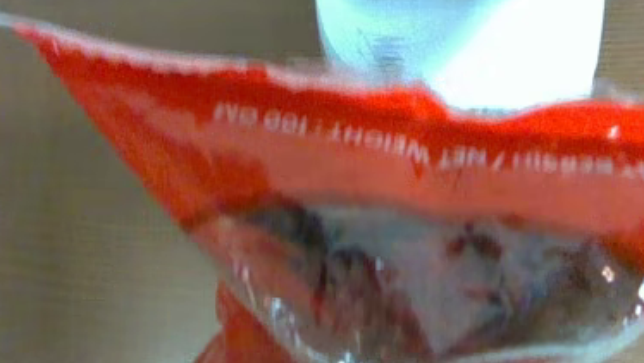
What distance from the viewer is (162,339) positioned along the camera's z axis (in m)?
0.276

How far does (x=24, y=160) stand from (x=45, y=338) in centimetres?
9.6

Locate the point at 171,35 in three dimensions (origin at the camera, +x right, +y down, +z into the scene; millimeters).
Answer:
(-73, -71, 290)

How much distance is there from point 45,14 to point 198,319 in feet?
0.616

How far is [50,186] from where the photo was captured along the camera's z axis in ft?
1.028

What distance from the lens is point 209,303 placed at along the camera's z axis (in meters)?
0.267

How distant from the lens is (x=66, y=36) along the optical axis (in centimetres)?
31.4

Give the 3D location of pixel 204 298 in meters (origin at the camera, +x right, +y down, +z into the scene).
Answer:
(-0.055, 0.056, 0.268)

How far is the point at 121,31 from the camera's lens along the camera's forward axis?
0.994ft

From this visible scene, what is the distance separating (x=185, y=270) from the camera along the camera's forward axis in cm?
27.4

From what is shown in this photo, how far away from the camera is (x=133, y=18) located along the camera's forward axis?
0.986 ft

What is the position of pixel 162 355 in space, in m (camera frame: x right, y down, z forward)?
(-0.076, 0.085, 0.275)

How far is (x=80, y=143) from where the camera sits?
1.008 ft

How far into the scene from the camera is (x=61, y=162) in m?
0.312
